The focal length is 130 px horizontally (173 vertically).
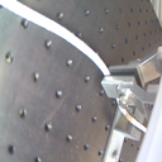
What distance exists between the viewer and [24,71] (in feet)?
0.330

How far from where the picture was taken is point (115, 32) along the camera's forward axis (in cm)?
17.0

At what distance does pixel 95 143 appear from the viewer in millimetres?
147

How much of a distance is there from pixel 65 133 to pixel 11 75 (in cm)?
6.2

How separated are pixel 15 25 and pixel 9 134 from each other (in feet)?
0.210

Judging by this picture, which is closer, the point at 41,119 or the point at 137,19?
the point at 41,119

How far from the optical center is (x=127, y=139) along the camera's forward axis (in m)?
0.187

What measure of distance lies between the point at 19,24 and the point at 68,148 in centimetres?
9.5

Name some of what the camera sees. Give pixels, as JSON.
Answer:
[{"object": "cable", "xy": [66, 34]}]

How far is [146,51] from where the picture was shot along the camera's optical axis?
226 millimetres

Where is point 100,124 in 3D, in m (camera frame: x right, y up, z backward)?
(0.023, -0.037, -0.151)

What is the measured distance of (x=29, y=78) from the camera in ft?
0.338

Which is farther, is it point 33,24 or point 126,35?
point 126,35

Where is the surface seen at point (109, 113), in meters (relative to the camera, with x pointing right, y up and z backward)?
(0.036, -0.029, -0.161)

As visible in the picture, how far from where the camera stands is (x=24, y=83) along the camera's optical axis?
100 mm

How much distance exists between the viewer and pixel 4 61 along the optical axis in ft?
0.298

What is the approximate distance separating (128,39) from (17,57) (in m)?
0.156

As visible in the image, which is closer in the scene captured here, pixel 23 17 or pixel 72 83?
pixel 23 17
